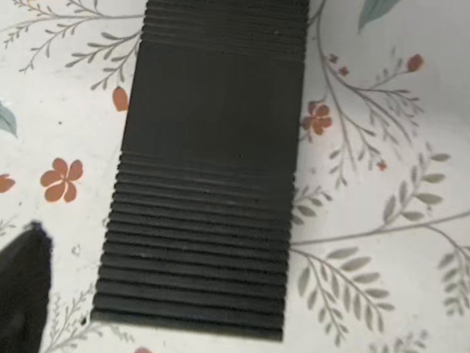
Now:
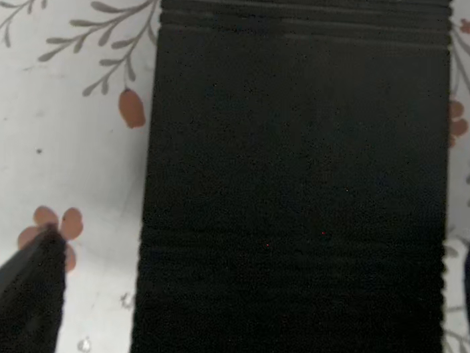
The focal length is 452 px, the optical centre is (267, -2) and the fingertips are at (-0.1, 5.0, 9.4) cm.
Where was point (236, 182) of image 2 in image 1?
[175, 137]
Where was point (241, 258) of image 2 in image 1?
[172, 188]
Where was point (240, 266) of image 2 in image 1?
[171, 194]
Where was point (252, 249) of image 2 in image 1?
[179, 181]
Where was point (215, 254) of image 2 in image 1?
[159, 179]
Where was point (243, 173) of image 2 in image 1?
[179, 131]
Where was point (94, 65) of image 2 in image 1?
[99, 71]
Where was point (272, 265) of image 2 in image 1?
[191, 189]
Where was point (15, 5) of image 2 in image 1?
[54, 32]
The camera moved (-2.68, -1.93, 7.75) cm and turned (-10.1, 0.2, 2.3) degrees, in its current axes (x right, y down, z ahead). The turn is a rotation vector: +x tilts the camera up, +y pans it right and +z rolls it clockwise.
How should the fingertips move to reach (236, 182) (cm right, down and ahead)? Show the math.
Same point in image 1: (175, 137)
Lens distortion: small
Corrected for the turn = (175, 137) rotated by (10.1, -0.2, -2.3) degrees = (181, 57)
Disparity in y = 57 − 182 = -125 px
Pixels from centre = 57 − (-2) = 59 px
Depth = (focal length × move down − pixels from centre × move ahead) ÷ disparity = (452 × (-1.93) − 59 × 7.75) ÷ (-125) = (-872.36 − 457.25) ÷ (-125) = -1329.61 ÷ (-125) = 10.6 cm
Right of the camera ≈ -0.7 cm
Down from the camera ≈ 4.0 cm
From the fingertips = (right, down, depth) − fingertips = (-0.7, 4.0, 10.6) − (-0.1, 5.0, 9.4) = (-0.6, -1.0, 1.2) cm
Between the fingers? no
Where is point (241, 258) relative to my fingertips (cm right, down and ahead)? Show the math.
Same point in image 1: (172, 188)
Lens distortion: small
Corrected for the turn = (172, 188) rotated by (10.1, -0.2, -2.3) degrees = (181, 103)
Disparity in y = 103 − 258 = -155 px
Pixels from centre = 103 − (-2) = 105 px
Depth = (focal length × move down − pixels from centre × move ahead) ÷ disparity = (452 × (-1.93) − 105 × 7.75) ÷ (-155) = (-872.36 − 813.75) ÷ (-155) = -1686.11 ÷ (-155) = 10.9 cm
Right of the camera ≈ -0.6 cm
Down from the camera ≈ 5.9 cm
From the fingertips = (right, down, depth) − fingertips = (-0.6, 5.9, 10.9) − (-0.1, 5.0, 9.4) = (-0.5, 0.9, 1.5) cm
Between the fingers? maybe
